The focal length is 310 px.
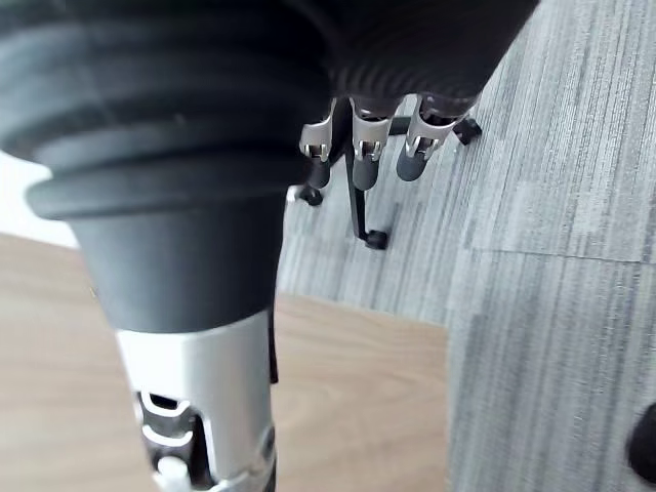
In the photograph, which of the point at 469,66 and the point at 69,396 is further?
the point at 69,396

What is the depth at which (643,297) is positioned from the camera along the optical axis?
1.848 ft

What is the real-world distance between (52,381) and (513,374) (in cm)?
79.1

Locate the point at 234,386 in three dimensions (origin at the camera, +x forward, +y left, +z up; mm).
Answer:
(70, 19, -29)

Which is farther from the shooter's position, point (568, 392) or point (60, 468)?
point (568, 392)

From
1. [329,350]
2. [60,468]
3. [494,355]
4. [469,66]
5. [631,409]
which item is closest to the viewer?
[469,66]

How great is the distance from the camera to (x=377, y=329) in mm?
520

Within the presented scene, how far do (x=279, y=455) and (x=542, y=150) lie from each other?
2.728ft

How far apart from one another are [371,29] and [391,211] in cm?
91.7

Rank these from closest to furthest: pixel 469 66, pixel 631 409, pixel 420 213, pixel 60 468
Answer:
pixel 469 66 → pixel 60 468 → pixel 631 409 → pixel 420 213

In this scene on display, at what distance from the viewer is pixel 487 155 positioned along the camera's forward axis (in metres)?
0.80

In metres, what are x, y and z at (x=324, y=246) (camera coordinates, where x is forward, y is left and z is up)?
(1.096, -0.018, 0.043)

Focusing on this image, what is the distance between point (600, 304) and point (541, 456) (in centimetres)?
33.0

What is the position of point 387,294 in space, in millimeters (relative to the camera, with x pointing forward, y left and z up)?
(907, -203, -107)

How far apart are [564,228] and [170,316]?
0.83m

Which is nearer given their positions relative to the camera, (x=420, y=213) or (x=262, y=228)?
(x=262, y=228)

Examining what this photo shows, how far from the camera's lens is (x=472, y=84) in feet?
0.29

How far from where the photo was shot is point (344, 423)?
1.445 feet

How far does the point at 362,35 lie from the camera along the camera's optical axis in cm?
6.5

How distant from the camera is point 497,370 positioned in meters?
0.70

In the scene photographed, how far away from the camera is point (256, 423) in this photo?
0.08 m

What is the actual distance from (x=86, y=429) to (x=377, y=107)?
1.065ft

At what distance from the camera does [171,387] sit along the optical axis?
0.07 meters
